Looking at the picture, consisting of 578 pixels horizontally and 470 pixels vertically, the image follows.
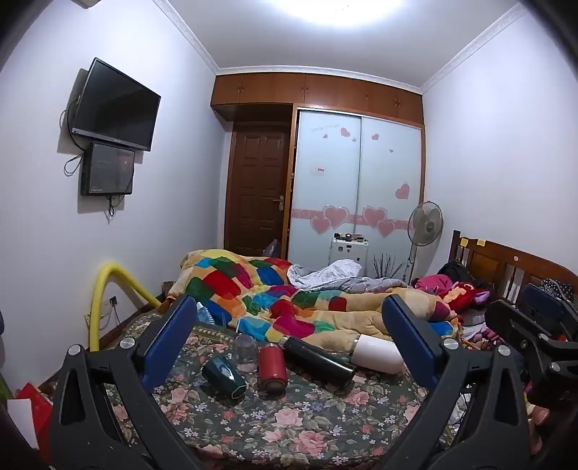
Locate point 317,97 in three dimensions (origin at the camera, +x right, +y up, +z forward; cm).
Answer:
(31.7, 154.1, 217.1)

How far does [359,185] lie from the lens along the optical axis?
2306 millimetres

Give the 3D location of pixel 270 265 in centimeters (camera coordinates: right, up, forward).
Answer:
(-11.7, -19.7, 133.0)

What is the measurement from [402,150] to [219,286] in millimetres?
2376

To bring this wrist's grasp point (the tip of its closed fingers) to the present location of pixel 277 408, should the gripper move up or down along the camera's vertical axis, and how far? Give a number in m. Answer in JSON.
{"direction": "down", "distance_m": 0.331}

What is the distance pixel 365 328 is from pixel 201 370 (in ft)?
2.074

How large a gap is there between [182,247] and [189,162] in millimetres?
888

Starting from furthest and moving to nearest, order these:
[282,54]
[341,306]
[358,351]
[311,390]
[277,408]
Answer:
[282,54]
[341,306]
[358,351]
[311,390]
[277,408]

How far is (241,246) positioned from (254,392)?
2.825 meters

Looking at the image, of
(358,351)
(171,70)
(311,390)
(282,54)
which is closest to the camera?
(311,390)

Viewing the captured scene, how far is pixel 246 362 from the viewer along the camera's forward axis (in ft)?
1.532

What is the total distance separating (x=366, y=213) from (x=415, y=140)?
110.5 centimetres

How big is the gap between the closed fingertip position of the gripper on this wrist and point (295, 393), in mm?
424

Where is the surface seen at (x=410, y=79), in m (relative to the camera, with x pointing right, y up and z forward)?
(1.433, 1.808, 1.861)

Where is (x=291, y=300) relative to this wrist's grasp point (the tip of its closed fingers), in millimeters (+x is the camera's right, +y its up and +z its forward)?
(11, -290, 914)

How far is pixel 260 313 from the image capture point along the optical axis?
3.086 feet

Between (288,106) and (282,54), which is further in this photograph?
(288,106)

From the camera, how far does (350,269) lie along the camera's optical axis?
1280 mm

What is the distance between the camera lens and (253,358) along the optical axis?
1.554 ft

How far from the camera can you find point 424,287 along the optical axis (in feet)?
4.450

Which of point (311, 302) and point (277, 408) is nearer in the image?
point (277, 408)

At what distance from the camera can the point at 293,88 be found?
2171 millimetres

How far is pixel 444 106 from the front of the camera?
1587 millimetres

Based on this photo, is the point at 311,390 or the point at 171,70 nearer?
the point at 311,390

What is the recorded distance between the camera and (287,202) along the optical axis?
7.780ft

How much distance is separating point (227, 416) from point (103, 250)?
127.3 centimetres

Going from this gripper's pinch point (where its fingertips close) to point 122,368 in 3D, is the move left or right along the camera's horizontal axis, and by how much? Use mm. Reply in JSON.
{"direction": "left", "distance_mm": 58}
